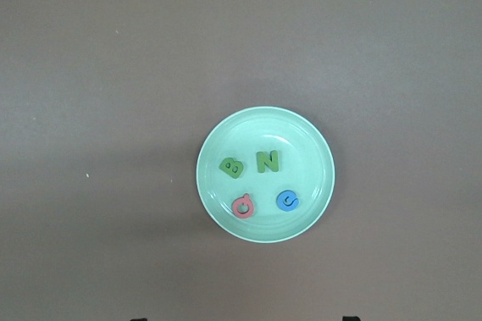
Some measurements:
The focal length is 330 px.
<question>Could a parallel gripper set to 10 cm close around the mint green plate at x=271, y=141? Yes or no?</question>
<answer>no</answer>
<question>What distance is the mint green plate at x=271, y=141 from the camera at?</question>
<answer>18.7 in</answer>
